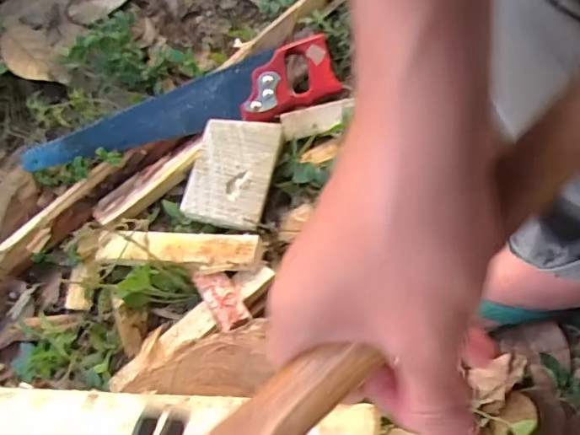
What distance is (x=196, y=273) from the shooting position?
0.61 metres

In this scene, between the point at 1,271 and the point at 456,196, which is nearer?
the point at 456,196

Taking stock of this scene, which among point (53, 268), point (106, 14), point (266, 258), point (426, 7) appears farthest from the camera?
point (106, 14)

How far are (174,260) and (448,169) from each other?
498 millimetres

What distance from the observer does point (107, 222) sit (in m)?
0.66

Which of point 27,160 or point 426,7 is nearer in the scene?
point 426,7

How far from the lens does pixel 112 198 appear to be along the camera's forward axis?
66.9cm

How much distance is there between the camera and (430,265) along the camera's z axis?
0.16 metres

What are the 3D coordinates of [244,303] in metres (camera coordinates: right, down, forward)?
(-0.049, 0.093, 0.581)

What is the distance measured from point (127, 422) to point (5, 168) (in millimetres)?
488

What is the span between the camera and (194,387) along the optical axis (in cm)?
43.6

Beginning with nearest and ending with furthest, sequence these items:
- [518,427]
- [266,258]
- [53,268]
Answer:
[518,427] → [266,258] → [53,268]

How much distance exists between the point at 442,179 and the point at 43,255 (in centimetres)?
61.8

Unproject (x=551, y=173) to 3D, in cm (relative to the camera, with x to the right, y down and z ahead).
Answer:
(9.0, -1.5, 18.4)

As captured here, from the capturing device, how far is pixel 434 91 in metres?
0.15

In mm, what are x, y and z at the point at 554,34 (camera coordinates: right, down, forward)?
(134, -92, 270)

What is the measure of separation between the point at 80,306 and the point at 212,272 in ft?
0.57

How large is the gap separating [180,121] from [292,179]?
17.2 centimetres

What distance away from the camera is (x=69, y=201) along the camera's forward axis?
0.66m

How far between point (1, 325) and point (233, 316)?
30.0cm

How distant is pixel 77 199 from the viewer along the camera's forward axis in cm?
66.5

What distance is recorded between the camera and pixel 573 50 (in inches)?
10.74

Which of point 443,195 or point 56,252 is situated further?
point 56,252
